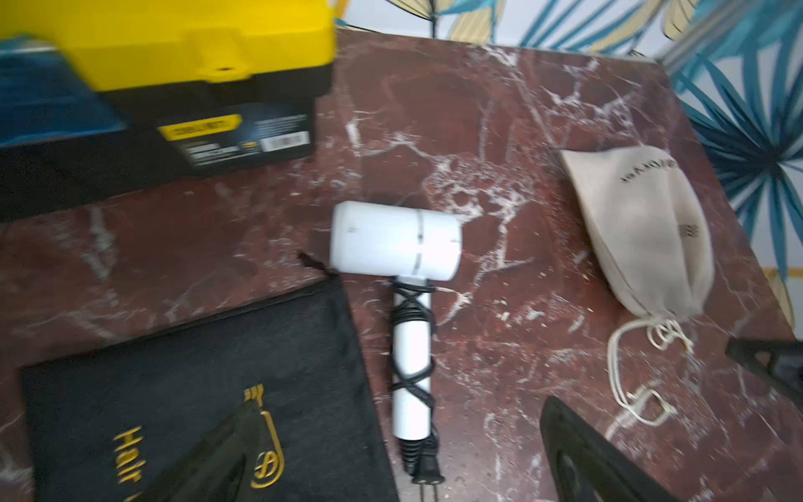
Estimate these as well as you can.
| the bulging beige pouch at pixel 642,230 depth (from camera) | 33.3 cm |
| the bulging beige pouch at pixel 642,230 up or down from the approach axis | down |
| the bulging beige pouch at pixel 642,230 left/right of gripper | right |
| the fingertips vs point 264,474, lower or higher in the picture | higher |
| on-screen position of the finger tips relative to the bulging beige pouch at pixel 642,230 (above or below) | below |
